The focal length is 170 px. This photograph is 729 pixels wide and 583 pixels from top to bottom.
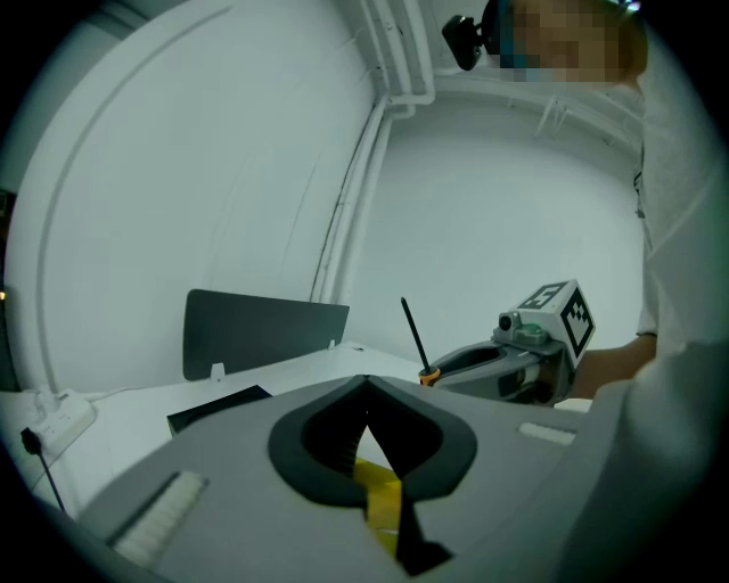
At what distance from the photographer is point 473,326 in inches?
36.85

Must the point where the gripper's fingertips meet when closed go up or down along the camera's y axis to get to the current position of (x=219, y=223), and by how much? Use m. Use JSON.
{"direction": "up", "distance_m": 0.251}

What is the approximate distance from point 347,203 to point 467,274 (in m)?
0.830

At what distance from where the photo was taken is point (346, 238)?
1.092 meters

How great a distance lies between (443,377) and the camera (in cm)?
13.1

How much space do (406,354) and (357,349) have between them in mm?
317

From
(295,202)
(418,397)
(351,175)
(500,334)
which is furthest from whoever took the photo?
(351,175)

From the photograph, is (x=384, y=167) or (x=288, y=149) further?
(x=384, y=167)

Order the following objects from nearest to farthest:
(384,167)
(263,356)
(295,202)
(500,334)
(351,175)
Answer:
(500,334), (263,356), (295,202), (351,175), (384,167)

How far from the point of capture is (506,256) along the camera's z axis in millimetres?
895

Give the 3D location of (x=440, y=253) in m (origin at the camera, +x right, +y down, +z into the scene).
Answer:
(0.479, -0.240, 1.046)

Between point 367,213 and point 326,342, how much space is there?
0.857m

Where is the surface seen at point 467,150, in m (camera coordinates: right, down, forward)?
(0.809, -1.115, 1.026)

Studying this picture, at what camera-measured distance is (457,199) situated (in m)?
1.033

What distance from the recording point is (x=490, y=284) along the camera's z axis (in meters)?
0.922

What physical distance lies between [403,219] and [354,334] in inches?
34.79

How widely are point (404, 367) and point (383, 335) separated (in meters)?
0.282

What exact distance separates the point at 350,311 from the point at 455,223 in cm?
93.9

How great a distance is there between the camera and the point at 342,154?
0.848 metres

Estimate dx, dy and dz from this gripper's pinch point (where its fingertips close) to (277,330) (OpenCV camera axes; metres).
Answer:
(-0.314, 0.087, 0.439)

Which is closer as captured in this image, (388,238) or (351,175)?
(351,175)

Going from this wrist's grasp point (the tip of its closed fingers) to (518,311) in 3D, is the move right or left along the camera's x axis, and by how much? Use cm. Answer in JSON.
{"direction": "right", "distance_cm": 16.8}

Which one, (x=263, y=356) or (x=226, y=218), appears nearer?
(x=226, y=218)

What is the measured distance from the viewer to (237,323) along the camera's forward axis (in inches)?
16.02

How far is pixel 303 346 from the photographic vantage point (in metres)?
0.703

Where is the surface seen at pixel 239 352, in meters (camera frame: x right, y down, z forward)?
(-0.371, 0.183, 0.424)

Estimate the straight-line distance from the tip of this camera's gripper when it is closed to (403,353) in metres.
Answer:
1.040
